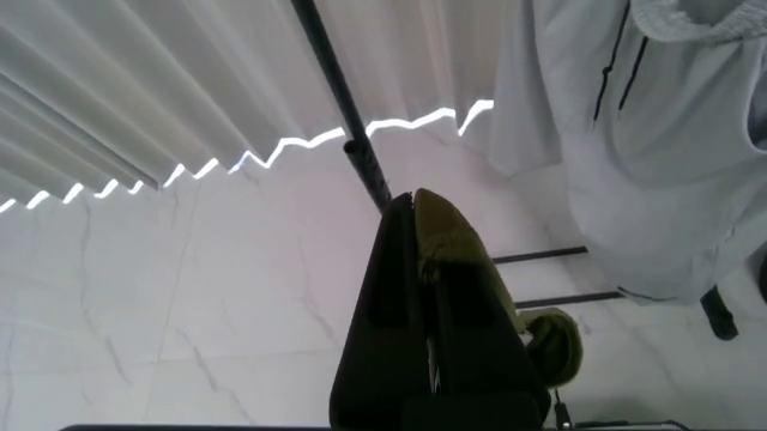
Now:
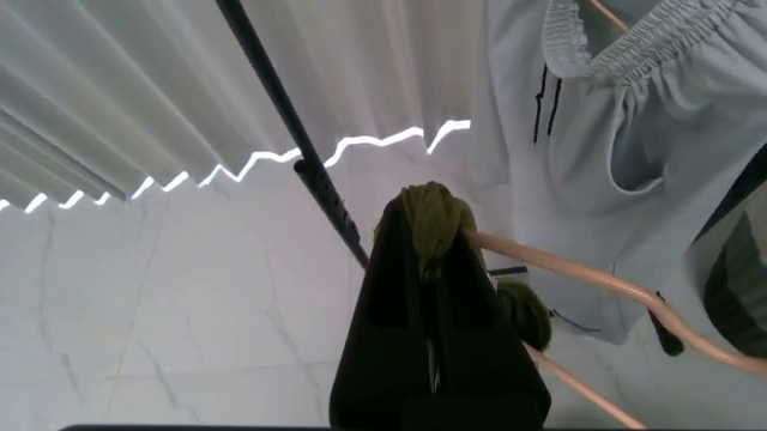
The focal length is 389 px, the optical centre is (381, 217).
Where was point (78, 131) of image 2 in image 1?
[111, 121]
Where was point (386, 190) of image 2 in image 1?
[415, 175]
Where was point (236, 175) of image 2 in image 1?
[265, 161]
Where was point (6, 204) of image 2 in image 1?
[46, 195]
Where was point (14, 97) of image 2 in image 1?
[51, 89]
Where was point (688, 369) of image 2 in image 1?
[743, 354]
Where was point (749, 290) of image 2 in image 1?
out of view
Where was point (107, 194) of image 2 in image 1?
[140, 183]
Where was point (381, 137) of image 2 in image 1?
[411, 119]
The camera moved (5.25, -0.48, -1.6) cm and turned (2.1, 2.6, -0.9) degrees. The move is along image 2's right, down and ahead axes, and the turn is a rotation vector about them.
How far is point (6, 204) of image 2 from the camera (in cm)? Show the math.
Match in image 1: (46, 195)
Lens distortion: too large to triangulate
Depth ≈ 173.8 cm
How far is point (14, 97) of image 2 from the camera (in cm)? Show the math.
Match in image 1: (51, 89)
Lens distortion: too large to triangulate
Depth ≈ 119.7 cm
